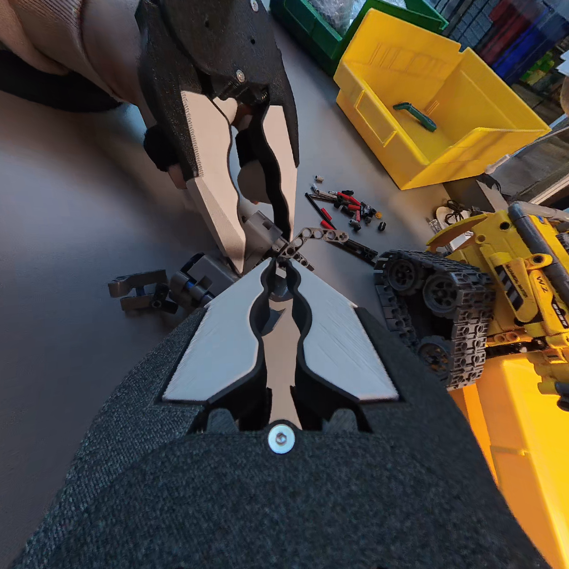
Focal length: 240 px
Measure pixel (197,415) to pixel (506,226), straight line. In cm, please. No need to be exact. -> 23 centimetres
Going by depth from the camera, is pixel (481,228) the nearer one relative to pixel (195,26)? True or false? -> false
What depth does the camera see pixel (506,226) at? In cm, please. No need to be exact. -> 17 centimetres
